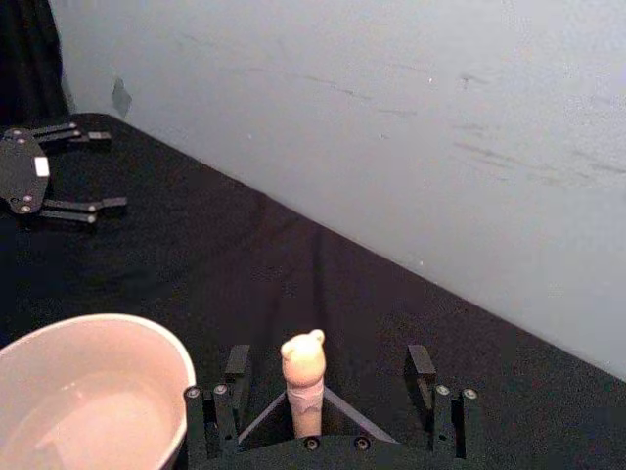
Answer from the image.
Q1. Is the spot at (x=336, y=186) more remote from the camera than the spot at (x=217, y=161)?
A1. No

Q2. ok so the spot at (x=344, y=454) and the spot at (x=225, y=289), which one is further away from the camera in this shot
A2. The spot at (x=225, y=289)

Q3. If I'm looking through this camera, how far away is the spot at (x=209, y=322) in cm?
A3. Approximately 36.4 cm

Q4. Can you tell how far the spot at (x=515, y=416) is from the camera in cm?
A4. Approximately 31.7 cm

